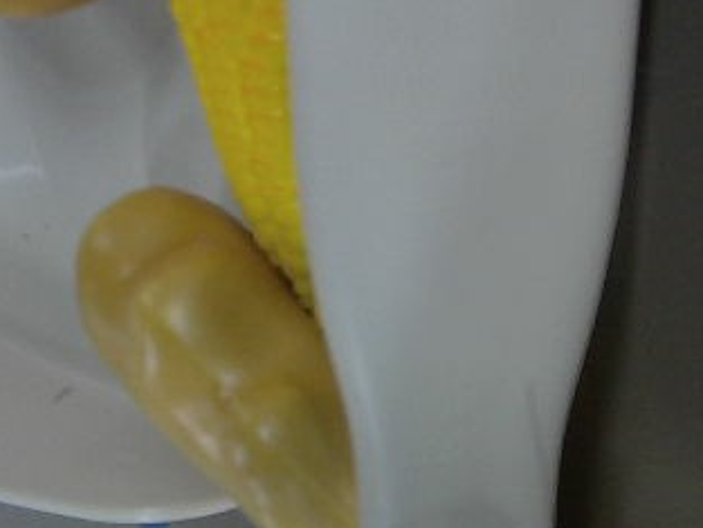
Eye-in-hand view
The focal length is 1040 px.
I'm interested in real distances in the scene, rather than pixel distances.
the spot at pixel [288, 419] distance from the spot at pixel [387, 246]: 0.04 m.
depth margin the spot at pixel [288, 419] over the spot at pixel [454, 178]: 0.03 m.
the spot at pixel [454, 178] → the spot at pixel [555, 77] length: 0.02 m.
